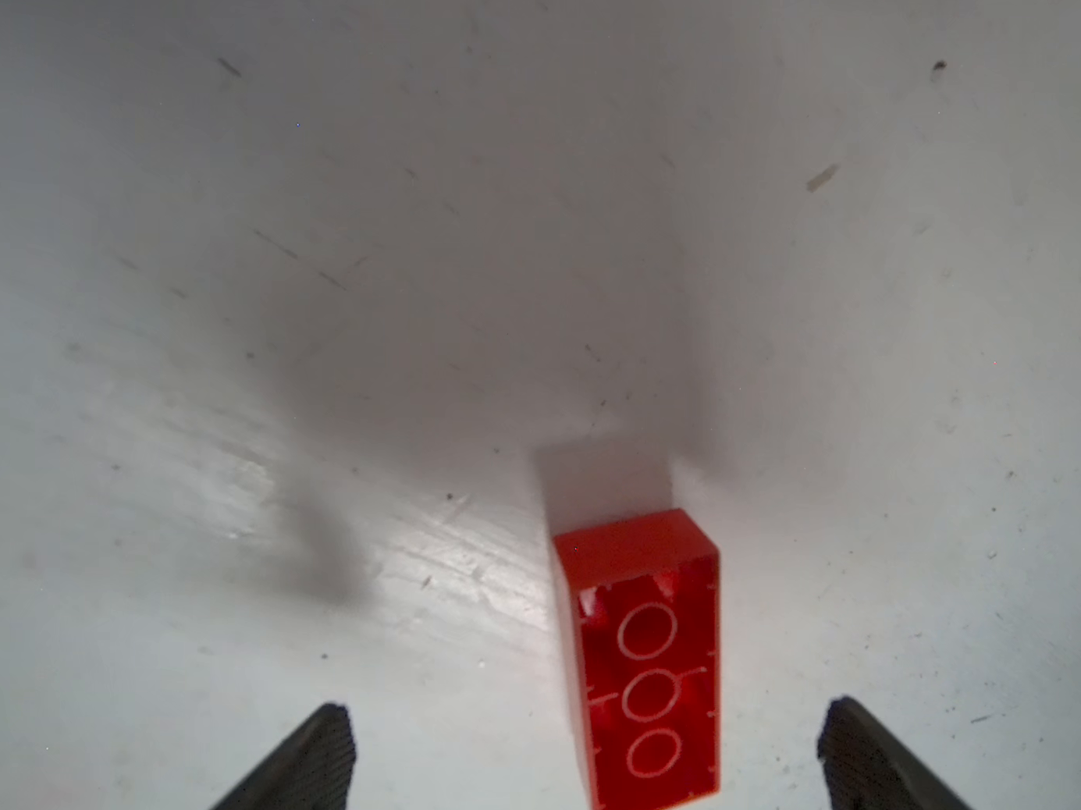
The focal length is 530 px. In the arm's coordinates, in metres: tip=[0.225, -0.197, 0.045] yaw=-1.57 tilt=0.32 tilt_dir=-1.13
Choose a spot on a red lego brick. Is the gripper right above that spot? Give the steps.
Red lego brick: pixel (646, 673)
Where the gripper would land: (541, 601)
Gap right in the picture ≈ 0.019 m
Gap up in the picture ≈ -0.006 m
Picture right, in the arm's axes = (cos(yaw), sin(yaw)) = (cos(-1.57), sin(-1.57)) = (0.001, -1.000)
Picture up, in the arm's axes = (-sin(yaw), cos(yaw)) = (1.000, 0.001)
Move = gap right * picture right + gap up * picture up = 0.019 * (0.001, -1.000) + (-0.006) * (1.000, 0.001) = (-0.006, -0.019) m
New position = tip + move = (0.225, -0.197) + (-0.006, -0.019) = (0.219, -0.216) m
Distance to move = sqrt((-0.006)^2 + (-0.019)^2) = 0.01992 m
Lined up (within 0.02 m)? 0.01992 < 0.02, so yes
